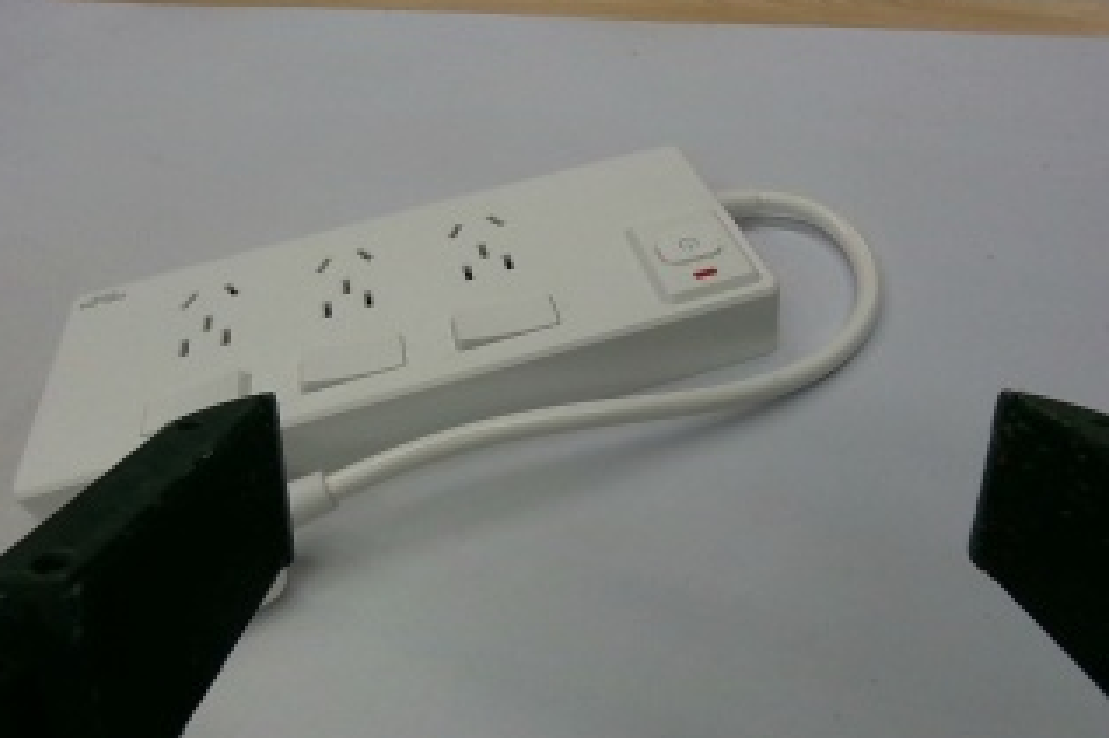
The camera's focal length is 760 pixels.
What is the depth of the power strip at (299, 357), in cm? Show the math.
Actual size ≈ 20.9 cm
Edges: (31, 428), (742, 242)
Apparent size = √((742 − 31)² + (428 − 242)²) = 735 px
Depth = focal length × actual size ÷ apparent size = 760 × 20.9 ÷ 735 = 21.6 cm
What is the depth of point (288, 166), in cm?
34.3
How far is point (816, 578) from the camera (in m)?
0.178
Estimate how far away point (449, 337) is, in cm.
21.5
